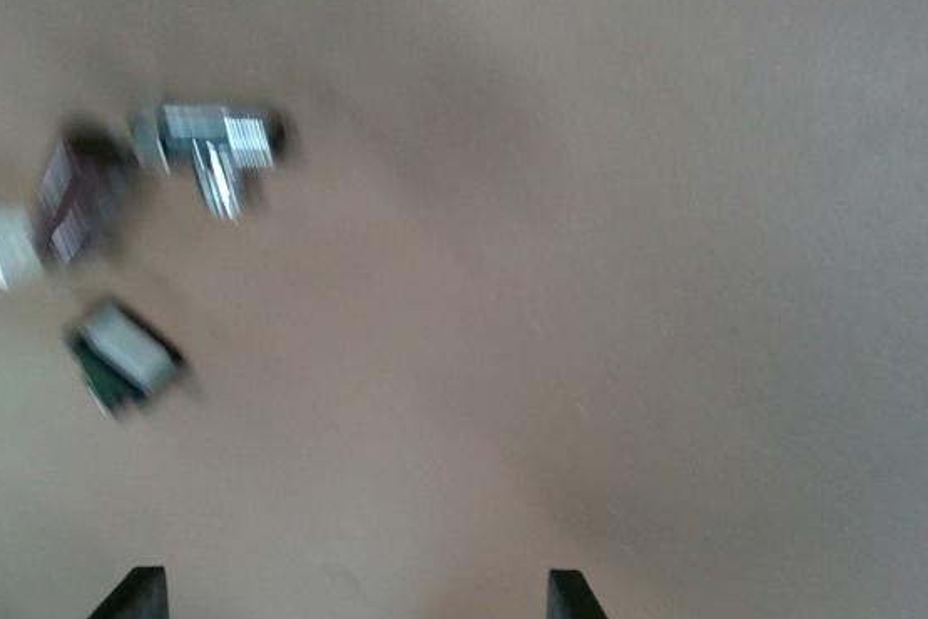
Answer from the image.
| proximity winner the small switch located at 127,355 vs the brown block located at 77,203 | brown block |
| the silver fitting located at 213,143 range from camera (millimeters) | 241 |
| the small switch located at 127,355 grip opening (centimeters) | 5.6 |
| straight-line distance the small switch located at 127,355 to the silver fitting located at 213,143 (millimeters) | 129 |
